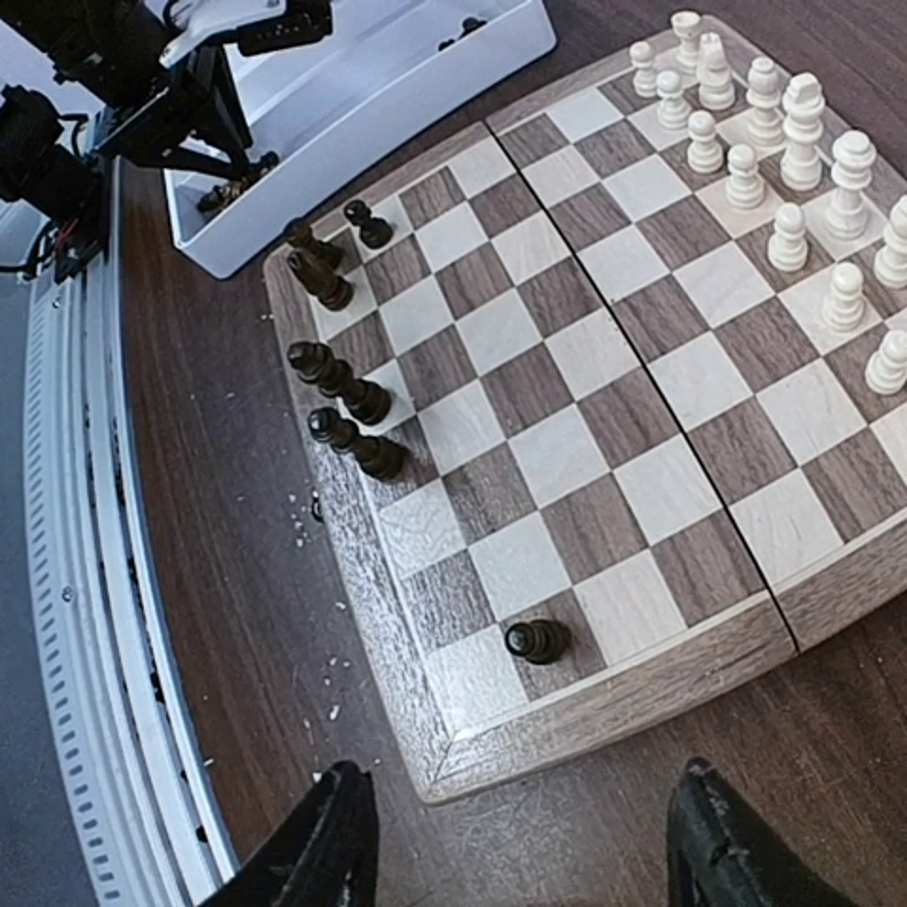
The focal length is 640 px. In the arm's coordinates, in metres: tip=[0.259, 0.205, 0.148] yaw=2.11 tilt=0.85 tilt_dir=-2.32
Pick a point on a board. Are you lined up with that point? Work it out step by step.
Board: pixel (660, 463)
Going straight down, the gripper lands at: (624, 741)
Gap right in the picture ≈ 0.018 m
Gap up in the picture ≈ 0.093 m
Picture right, in the arm's axes = (cos(yaw), sin(yaw)) = (cos(2.11), sin(2.11)) = (-0.513, 0.858)
Picture up, in the arm's axes = (-sin(yaw), cos(yaw)) = (-0.858, -0.513)
Move = gap right × picture right + gap up × picture up = 0.018 × (-0.513, 0.858) + 0.093 × (-0.858, -0.513) = (-0.089, -0.032) m
Goal = tip + move = (0.259, 0.205) + (-0.089, -0.032) = (0.170, 0.173) m
Distance to move = √((-0.089)² + (-0.032)²) = 0.095 m
Lined up (within 0.02 m)? 0.095 ≥ 0.02, so no
